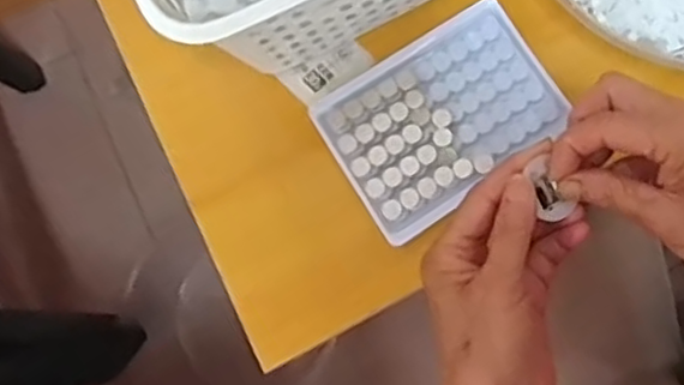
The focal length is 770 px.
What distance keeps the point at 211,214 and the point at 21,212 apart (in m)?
0.690

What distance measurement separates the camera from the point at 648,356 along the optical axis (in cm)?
46.2

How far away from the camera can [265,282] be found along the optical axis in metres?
0.476

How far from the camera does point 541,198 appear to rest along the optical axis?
0.366 meters

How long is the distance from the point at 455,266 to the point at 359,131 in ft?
0.402

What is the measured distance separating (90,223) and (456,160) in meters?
0.734

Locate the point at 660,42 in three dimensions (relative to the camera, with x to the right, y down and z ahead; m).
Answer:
(0.181, -0.086, 0.407)

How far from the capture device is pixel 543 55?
45.9 cm

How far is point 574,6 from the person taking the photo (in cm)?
41.8

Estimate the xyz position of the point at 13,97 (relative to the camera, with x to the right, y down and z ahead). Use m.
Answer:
(-0.392, -0.124, 1.089)

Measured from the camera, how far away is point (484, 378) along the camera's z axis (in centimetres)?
33.0

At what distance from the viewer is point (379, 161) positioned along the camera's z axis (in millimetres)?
446

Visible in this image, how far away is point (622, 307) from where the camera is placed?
451mm

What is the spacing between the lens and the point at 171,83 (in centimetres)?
49.2

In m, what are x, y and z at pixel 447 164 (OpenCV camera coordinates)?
(0.061, -0.016, 0.436)
